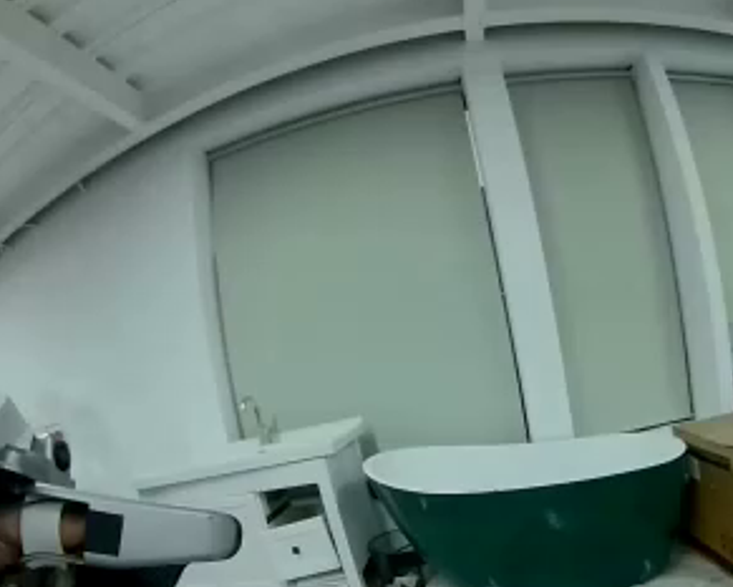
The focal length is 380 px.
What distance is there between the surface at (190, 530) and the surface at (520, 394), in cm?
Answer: Estimated: 181.3 cm.
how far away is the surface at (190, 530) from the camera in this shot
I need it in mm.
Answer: The depth is 155 mm.
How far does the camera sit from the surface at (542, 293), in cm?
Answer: It's roughly 165.9 cm from the lens.
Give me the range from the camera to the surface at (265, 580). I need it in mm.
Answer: Somewhere near 1286 mm.
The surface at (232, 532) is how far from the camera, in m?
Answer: Roughly 0.163 m from the viewpoint.
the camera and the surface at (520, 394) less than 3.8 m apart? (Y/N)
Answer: Y.
